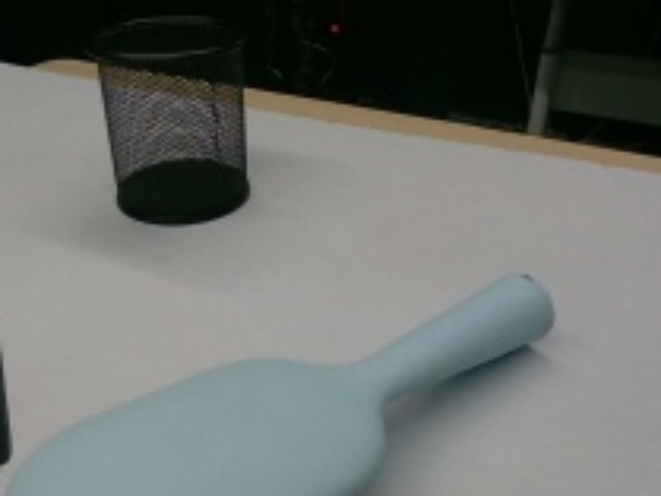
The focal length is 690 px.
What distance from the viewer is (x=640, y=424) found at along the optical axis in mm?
264

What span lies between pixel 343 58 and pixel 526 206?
1705mm

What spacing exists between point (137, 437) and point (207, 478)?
0.027 metres

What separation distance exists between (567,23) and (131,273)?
1536mm

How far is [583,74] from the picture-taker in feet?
5.466

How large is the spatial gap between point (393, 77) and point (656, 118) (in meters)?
0.680

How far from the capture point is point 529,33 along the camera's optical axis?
1.800 metres

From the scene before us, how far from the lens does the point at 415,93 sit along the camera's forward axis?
1.948m

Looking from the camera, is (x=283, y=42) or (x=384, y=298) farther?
(x=283, y=42)

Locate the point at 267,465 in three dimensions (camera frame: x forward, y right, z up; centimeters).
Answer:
(19.0, -1.8, -6.2)

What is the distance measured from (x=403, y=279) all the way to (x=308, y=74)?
1.714m

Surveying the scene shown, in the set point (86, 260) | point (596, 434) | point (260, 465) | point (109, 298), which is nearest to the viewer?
point (260, 465)

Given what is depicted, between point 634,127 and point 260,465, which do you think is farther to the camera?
point 634,127

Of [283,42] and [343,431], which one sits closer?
[343,431]

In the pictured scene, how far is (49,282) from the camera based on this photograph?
34.1 centimetres

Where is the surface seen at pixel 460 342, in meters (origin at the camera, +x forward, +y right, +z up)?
(0.263, 0.048, -0.036)

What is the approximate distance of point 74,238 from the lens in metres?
0.380

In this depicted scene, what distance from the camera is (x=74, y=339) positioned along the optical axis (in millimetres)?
301

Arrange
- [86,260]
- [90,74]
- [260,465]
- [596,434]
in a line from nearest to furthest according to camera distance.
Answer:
[260,465], [596,434], [86,260], [90,74]

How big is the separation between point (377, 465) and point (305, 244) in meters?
0.189

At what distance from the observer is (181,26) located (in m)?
0.414

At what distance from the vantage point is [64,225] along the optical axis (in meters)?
0.392

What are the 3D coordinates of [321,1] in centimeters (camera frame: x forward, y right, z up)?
(191.7, -3.1, 67.2)
